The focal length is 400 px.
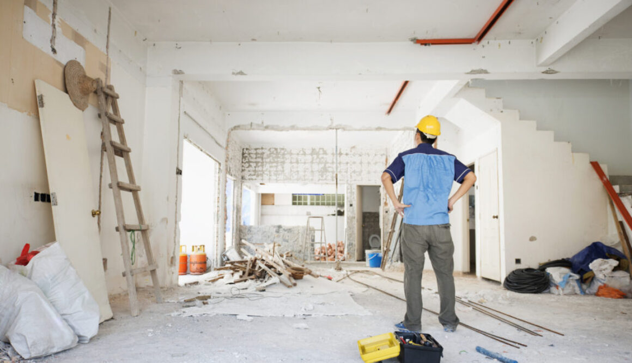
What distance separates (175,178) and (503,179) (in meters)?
4.79

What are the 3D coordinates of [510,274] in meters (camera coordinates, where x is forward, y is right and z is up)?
(5.86, 2.83, -1.35)

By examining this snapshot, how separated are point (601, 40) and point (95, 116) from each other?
20.0ft

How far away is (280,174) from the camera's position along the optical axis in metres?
11.8

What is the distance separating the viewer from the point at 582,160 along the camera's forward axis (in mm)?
6078

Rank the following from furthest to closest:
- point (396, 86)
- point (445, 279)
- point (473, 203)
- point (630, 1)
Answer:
point (473, 203) > point (396, 86) > point (630, 1) > point (445, 279)

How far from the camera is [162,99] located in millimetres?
5340

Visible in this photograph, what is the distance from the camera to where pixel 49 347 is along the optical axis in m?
2.37

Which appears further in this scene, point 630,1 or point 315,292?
point 315,292

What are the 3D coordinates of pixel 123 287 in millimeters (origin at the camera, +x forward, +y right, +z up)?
(4652, -2220, -1225)

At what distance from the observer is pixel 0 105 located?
9.62 feet

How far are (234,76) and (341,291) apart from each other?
320 cm

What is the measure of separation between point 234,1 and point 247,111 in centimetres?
450

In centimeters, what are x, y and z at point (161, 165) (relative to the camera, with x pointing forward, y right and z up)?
(523, -200, 21)

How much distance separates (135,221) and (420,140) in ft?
11.6

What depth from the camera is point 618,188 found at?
579cm

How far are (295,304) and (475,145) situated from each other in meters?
4.75

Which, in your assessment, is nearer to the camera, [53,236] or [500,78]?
[53,236]

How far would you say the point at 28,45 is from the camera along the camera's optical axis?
3234mm

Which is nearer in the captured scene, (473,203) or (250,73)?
(250,73)

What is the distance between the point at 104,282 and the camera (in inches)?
138

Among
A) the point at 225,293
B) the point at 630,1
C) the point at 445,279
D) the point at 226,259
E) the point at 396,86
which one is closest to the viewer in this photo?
the point at 445,279

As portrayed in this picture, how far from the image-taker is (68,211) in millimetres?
3297
